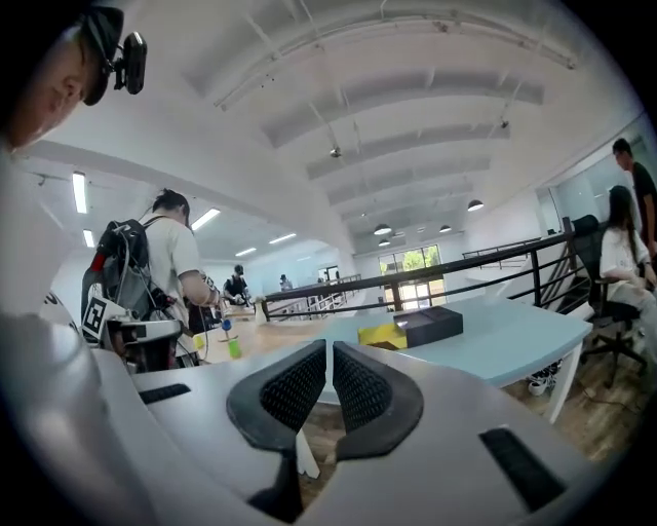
Prompt: Please report the distance between the lens and point (366, 166).
(1) 6.5 m
(2) 3.6 m
(3) 20.9 m
(4) 11.7 m
Response: 2

Prompt: How long would a straight line from point (439, 256) to the box at (430, 325) be?
(1) 6.5 m
(2) 4.5 m
Response: 1

Prompt: Point (365, 184) is how far from point (253, 261)?
(1) 8.3 m
(2) 4.9 m
Response: 2

Prompt: hey which is further back, the box at (430, 325) or point (246, 174)
(1) point (246, 174)
(2) the box at (430, 325)
Response: 1

